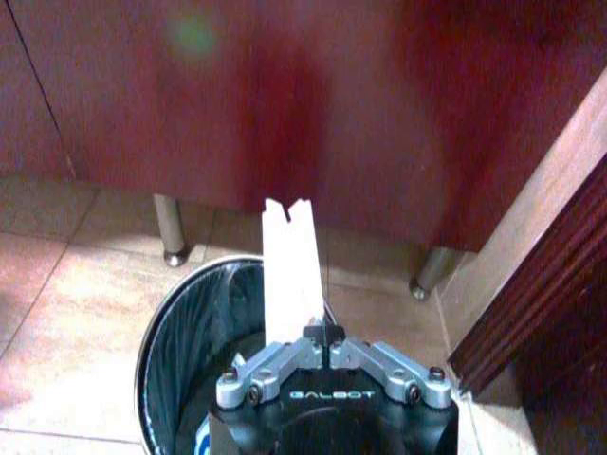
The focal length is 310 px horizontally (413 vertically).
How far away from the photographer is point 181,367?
0.429 m

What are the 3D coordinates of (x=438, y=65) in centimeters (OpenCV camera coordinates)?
(17.5, -16.6, 40.4)

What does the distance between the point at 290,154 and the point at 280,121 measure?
45 mm

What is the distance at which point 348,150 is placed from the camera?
1.583 ft

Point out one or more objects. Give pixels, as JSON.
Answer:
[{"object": "packet", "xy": [292, 273]}]

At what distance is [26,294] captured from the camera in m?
0.623

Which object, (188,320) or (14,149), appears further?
(14,149)

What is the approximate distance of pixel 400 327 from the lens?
0.720m

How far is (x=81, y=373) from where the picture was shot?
22.35 inches

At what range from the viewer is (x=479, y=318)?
23.51 inches

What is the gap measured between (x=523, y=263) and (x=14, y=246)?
3.284ft

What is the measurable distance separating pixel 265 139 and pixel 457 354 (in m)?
0.512

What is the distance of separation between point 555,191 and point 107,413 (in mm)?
782

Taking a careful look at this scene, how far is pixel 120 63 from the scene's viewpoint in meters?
0.415

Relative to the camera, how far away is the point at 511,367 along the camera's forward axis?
1.785ft

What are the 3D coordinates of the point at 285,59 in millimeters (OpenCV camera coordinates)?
(-27, -172, 406)

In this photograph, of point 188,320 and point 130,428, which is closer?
point 188,320

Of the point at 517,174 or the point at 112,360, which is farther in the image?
the point at 112,360
